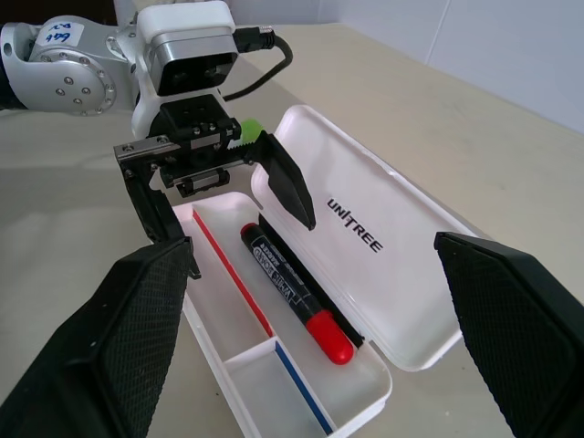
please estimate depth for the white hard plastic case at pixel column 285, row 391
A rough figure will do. Approximately 21 centimeters
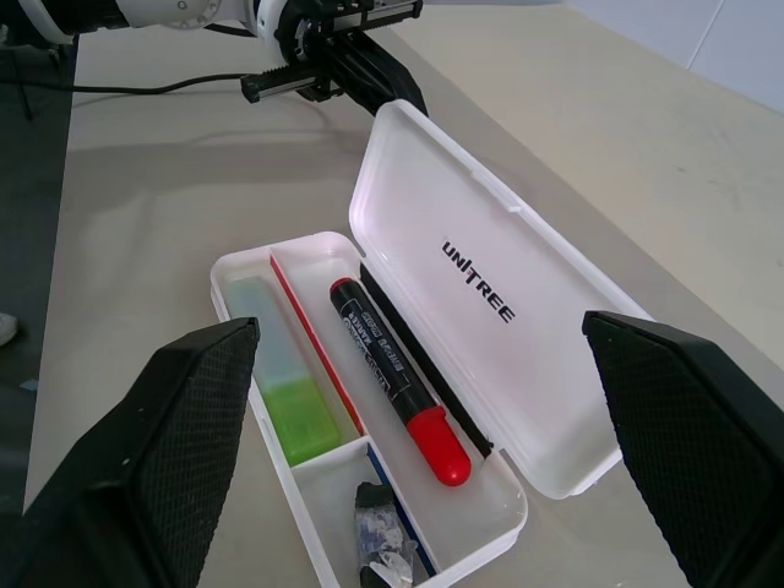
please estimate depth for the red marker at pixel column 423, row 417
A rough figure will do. Approximately 21 centimeters
